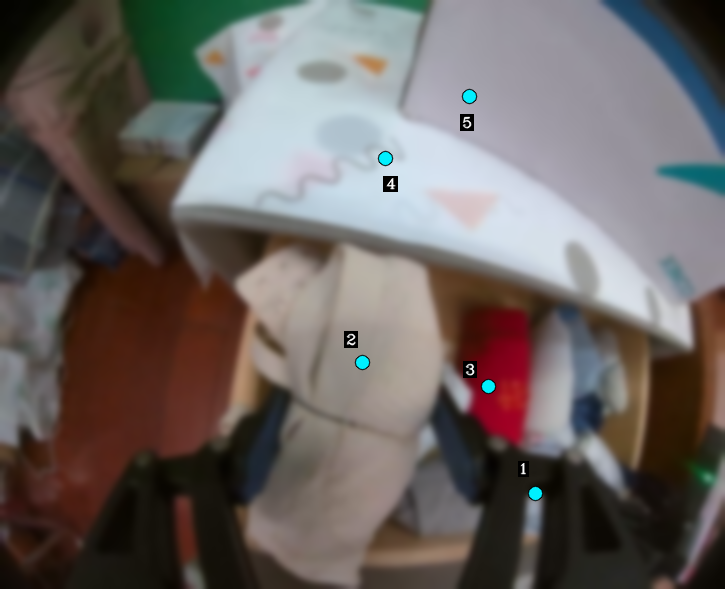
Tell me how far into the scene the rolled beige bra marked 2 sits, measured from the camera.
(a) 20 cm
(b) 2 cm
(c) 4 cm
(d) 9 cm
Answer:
(d)
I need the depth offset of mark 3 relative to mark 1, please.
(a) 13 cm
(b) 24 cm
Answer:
(a)
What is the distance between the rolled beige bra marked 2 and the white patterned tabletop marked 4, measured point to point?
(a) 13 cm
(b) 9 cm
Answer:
(b)
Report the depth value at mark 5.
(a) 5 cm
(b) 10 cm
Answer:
(b)
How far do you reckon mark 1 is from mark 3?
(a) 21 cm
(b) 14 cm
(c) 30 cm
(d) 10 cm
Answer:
(b)
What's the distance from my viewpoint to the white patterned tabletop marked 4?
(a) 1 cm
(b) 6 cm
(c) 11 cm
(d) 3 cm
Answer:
(c)
